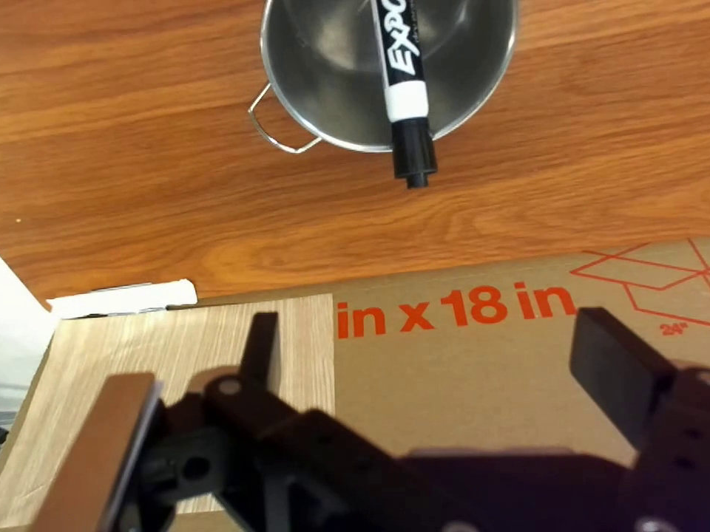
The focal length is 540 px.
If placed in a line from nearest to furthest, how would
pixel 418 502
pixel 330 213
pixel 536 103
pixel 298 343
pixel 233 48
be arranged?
1. pixel 418 502
2. pixel 233 48
3. pixel 536 103
4. pixel 330 213
5. pixel 298 343

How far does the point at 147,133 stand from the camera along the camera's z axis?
301 mm

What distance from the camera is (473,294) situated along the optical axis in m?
0.375

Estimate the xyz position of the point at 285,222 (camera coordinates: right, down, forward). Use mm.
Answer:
(-45, -28, 349)

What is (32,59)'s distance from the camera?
0.271 metres

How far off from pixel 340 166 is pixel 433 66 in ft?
0.266

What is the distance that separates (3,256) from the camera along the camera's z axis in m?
0.366

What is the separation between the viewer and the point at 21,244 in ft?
1.176

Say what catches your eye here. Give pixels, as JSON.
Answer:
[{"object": "marker", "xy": [406, 92]}]

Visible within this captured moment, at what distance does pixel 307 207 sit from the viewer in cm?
34.1

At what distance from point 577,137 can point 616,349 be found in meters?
0.209

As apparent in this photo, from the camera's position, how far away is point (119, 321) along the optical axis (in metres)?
0.408

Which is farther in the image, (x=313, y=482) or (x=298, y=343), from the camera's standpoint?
(x=298, y=343)

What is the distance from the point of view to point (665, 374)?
11.7cm

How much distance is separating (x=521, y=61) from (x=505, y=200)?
8.9 cm

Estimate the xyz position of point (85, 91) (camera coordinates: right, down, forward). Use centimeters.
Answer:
(-14.3, -9.3, 28.3)

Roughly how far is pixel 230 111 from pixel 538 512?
0.261m

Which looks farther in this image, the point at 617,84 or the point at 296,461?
the point at 617,84
